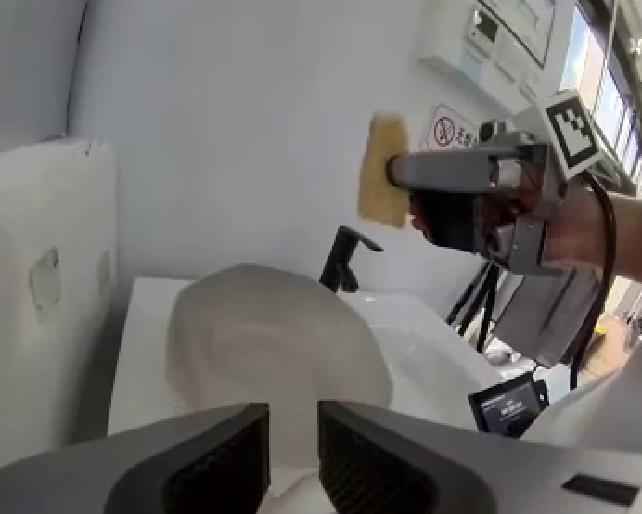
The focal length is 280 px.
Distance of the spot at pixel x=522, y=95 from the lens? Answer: From the viewpoint of this photo, the spot at pixel x=522, y=95 is 600 mm away.
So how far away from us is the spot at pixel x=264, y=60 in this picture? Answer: The spot at pixel x=264, y=60 has a depth from the camera of 407 mm.
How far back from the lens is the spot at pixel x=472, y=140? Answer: Looking through the camera, the spot at pixel x=472, y=140 is about 657 mm away.
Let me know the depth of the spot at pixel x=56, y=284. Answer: The photo places the spot at pixel x=56, y=284 at a depth of 215 mm.
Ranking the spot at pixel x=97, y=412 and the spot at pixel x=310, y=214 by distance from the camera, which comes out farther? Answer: Between the spot at pixel x=310, y=214 and the spot at pixel x=97, y=412, the one that lies farther from the camera is the spot at pixel x=310, y=214.
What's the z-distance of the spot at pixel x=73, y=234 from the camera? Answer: The z-distance from the camera to the spot at pixel x=73, y=234 is 251 mm.
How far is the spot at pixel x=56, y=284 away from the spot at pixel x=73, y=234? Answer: The straight-line distance between the spot at pixel x=56, y=284 and the spot at pixel x=73, y=234 is 67 mm.
